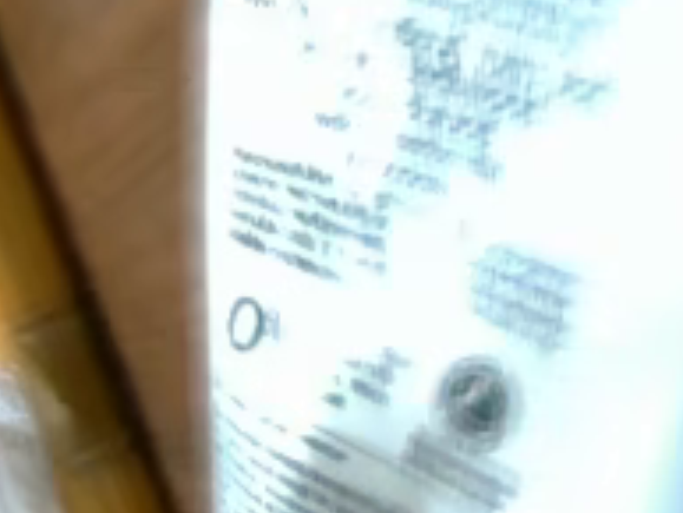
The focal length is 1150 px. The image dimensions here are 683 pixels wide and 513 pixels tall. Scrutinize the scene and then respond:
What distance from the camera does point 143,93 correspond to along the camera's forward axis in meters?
0.189

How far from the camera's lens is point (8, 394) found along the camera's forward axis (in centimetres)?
23.6

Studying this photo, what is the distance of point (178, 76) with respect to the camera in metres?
0.179

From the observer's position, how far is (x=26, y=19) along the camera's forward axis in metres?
0.213

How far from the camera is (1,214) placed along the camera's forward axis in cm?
23.7

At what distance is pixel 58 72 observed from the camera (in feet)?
0.691

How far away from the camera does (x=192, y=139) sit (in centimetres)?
18.2
